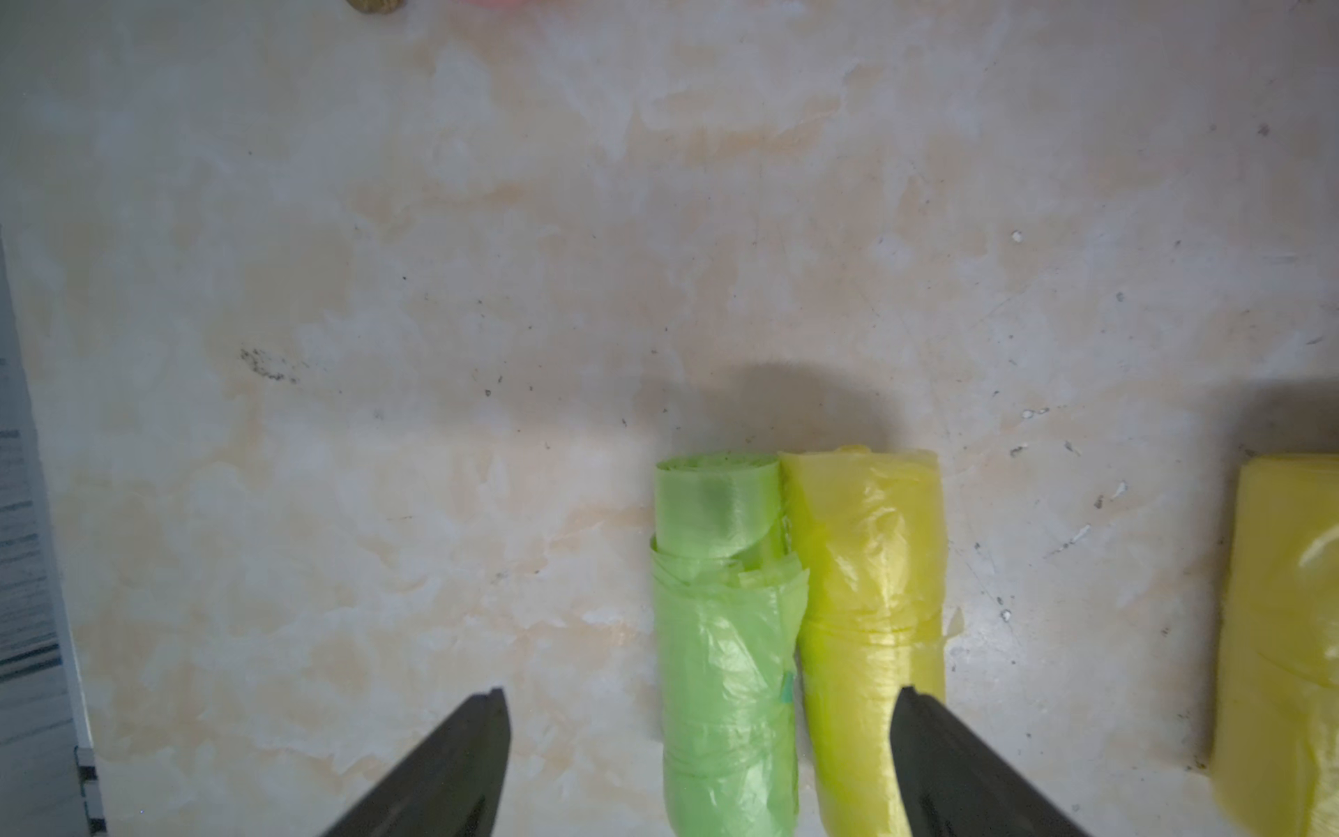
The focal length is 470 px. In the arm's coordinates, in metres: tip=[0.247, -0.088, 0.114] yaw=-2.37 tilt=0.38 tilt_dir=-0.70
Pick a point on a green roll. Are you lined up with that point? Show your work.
Green roll: at (732, 585)
Going straight down, the gripper lands at: (693, 590)
Error right in the picture ≈ 0.012 m
Error up in the picture ≈ 0.002 m
Picture right, in the arm's axes = (cos(yaw), sin(yaw)) = (cos(-2.37), sin(-2.37)) = (-0.717, -0.697)
Picture up, in the arm's axes = (-sin(yaw), cos(yaw)) = (0.697, -0.717)
Move = error right × picture right + error up × picture up = 0.012 × (-0.717, -0.697) + 0.002 × (0.697, -0.717) = (-0.007, -0.010) m
Target = tip + move = (0.247, -0.088) + (-0.007, -0.010) = (0.240, -0.098) m
Distance to move = √((-0.007)² + (-0.010)²) = 0.012 m
Lined up (within 0.02 m)? 0.012 < 0.02, so yes
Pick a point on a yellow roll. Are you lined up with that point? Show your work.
Yellow roll: at (862, 501)
Going straight down, the gripper lands at: (693, 590)
Error right in the picture ≈ 0.053 m
Error up in the picture ≈ 0.028 m
Picture right, in the arm's axes = (cos(yaw), sin(yaw)) = (cos(-2.37), sin(-2.37)) = (-0.717, -0.697)
Picture up, in the arm's axes = (-sin(yaw), cos(yaw)) = (0.697, -0.717)
Move = error right × picture right + error up × picture up = 0.053 × (-0.717, -0.697) + 0.028 × (0.697, -0.717) = (-0.018, -0.057) m
Target = tip + move = (0.247, -0.088) + (-0.018, -0.057) = (0.229, -0.145) m
Distance to move = √((-0.018)² + (-0.057)²) = 0.060 m
Lined up (within 0.02 m)? 0.060 ≥ 0.02, so no
